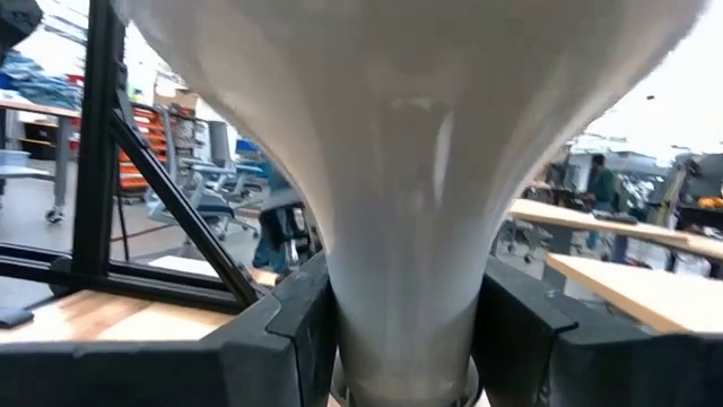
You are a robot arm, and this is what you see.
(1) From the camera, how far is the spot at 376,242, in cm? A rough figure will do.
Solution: 6 centimeters
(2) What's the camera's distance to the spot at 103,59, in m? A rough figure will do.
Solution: 0.44 meters
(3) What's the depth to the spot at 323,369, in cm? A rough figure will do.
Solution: 8 centimeters
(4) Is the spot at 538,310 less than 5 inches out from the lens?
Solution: Yep
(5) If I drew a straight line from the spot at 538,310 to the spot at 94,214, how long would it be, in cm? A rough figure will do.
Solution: 54 centimeters
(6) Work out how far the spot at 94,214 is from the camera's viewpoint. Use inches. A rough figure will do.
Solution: 18 inches
